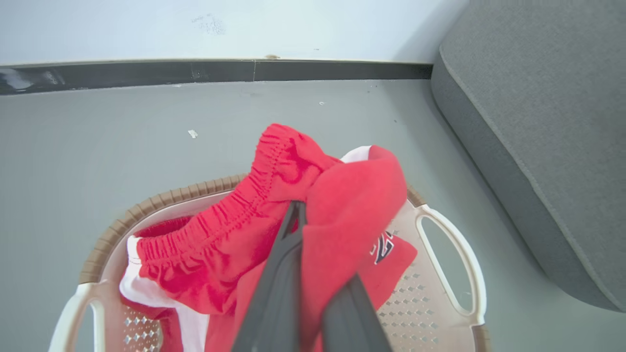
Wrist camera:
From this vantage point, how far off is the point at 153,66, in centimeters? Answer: roughly 37.8cm
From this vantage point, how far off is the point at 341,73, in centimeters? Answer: roughly 52.9cm
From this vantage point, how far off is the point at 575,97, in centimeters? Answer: roughly 29.8cm
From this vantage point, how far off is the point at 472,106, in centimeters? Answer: roughly 43.0cm
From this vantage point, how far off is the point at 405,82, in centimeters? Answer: roughly 61.2cm
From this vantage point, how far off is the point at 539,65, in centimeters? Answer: roughly 32.8cm
